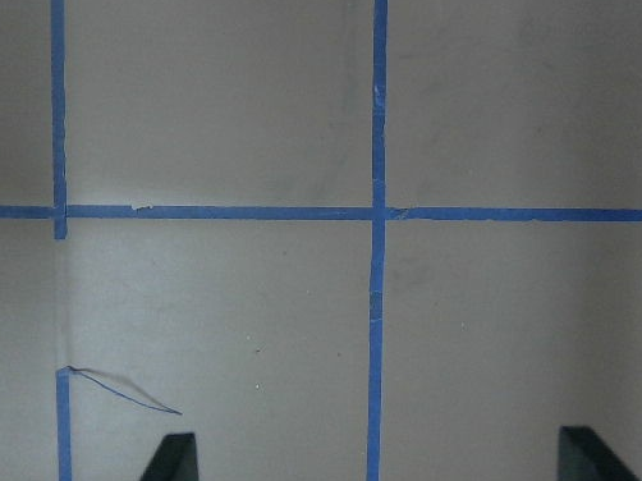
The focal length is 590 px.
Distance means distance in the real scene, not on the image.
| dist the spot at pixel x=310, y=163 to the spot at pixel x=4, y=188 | 23 cm |
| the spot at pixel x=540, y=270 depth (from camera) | 47 cm |
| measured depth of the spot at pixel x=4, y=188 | 46 cm |
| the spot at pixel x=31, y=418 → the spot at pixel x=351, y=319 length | 27 cm |
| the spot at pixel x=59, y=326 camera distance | 47 cm |
